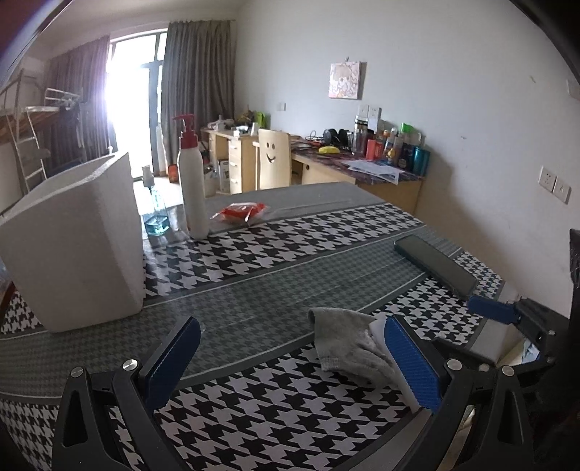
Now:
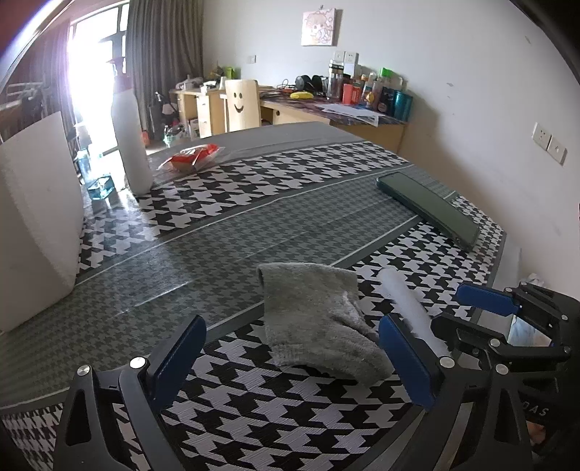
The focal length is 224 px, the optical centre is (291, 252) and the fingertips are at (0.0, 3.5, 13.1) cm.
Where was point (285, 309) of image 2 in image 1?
[327, 337]
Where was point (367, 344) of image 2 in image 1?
[379, 361]
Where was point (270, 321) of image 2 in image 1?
[318, 344]
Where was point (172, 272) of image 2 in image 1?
[238, 308]
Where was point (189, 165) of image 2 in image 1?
[241, 220]
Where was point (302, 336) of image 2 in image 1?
[339, 353]
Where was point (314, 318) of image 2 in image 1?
[345, 344]
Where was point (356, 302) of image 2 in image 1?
[373, 336]
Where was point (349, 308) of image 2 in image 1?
[369, 340]
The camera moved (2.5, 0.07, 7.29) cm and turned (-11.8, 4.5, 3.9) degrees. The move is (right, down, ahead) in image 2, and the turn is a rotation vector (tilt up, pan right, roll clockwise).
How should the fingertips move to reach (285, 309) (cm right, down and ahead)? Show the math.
In image 1: (327, 337)
Lens distortion: too large to triangulate
Depth by eye ≈ 12.8 cm
Right of the camera = (x - centre x) * depth / focal length = (285 - 291) * 12.8 / 224 = -0.3 cm
Down from the camera = (y - centre y) * depth / focal length = (309 - 252) * 12.8 / 224 = 3.3 cm
Offset = (right, down, depth) - fingertips = (-0.3, 3.3, 12.8) - (0.0, 3.5, 13.1) = (-0.3, -0.2, -0.3) cm
Between the fingers? yes
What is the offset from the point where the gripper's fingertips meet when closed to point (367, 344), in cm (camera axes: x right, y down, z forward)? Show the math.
In image 1: (379, 361)
Lens distortion: too large to triangulate
Depth by eye ≈ 11.3 cm
Right of the camera ≈ 4.2 cm
Down from the camera ≈ 5.2 cm
Offset = (right, down, depth) - fingertips = (4.2, 5.2, 11.3) - (0.0, 3.5, 13.1) = (4.2, 1.7, -1.8) cm
Between the fingers? maybe
